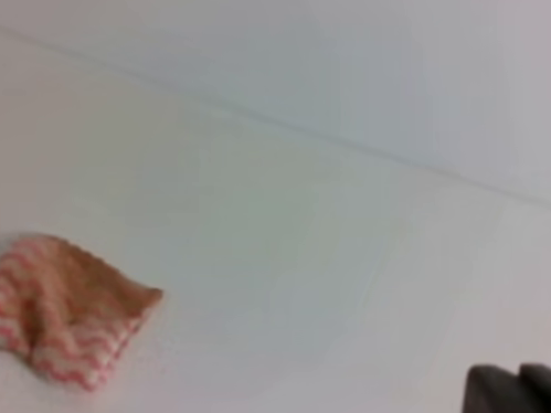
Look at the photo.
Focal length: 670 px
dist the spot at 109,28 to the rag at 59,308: 31.3 centimeters
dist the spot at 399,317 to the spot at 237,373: 15.2 centimeters
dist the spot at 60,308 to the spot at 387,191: 34.2 centimeters
